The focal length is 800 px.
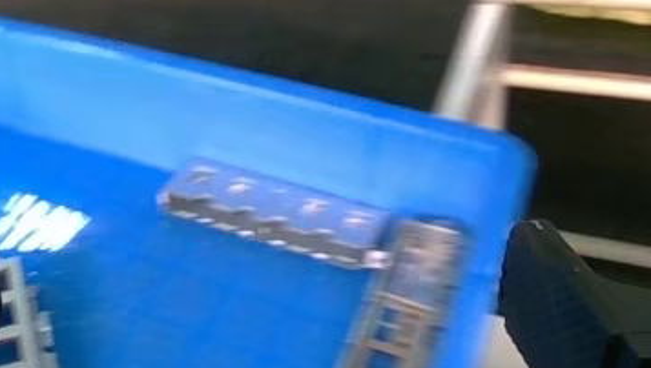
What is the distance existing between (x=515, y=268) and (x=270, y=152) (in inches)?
10.73

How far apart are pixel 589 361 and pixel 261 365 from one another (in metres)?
0.247

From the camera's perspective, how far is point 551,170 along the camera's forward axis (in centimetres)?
130.9

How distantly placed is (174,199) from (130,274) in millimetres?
49

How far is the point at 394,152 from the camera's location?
1.298 ft

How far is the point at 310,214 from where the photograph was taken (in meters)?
0.413

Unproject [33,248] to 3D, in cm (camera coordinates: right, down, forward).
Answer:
(-15.3, 3.4, 39.9)

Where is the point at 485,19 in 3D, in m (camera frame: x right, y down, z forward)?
(0.112, -0.119, 0.601)

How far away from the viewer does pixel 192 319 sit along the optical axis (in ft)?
1.233

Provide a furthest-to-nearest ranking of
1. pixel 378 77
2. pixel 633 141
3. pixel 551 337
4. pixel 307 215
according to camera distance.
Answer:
pixel 633 141, pixel 378 77, pixel 307 215, pixel 551 337

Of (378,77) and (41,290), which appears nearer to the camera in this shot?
(41,290)

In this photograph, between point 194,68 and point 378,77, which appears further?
point 378,77

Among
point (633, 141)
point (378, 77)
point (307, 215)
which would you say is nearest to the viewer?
point (307, 215)

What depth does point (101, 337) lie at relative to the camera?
362mm

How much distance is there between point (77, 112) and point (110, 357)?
6.32 inches

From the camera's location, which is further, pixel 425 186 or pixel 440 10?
pixel 440 10

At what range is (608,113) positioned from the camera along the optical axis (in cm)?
141.9

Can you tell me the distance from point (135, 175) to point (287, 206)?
0.094 metres

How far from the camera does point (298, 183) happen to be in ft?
1.406

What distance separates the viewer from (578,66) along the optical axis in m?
0.980

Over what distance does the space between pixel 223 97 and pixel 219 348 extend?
13.1 cm

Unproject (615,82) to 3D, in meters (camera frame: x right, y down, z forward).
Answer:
(0.324, -0.114, 0.967)

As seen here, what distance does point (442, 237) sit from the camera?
39.4 cm
